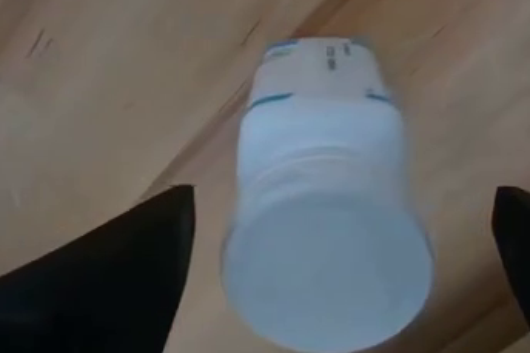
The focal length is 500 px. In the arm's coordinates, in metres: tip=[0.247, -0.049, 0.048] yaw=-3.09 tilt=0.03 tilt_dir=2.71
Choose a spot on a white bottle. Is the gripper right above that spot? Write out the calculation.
White bottle: at (325, 233)
Going straight down, the gripper lands at: (351, 210)
Error right in the image ≈ -0.007 m
Error up in the image ≈ 0.007 m (as if seen from straight overhead; perspective puts the point's pixel below the landing spot)
Image right, in the arm's axes = (cos(yaw), sin(yaw)) = (cos(-3.09), sin(-3.09)) = (-0.999, -0.052)
Image up, in the arm's axes = (-sin(yaw), cos(yaw)) = (0.052, -0.999)
Move = error right × image right + error up × image up = -0.007 × (-0.999, -0.052) + 0.007 × (0.052, -0.999) = (0.007, -0.007) m
Target = tip + move = (0.247, -0.049) + (0.007, -0.007) = (0.254, -0.056) m
Length of the move = √(0.007² + (-0.007)²) = 0.010 m
Lined up (within 0.02 m)? 0.010 < 0.02, so yes
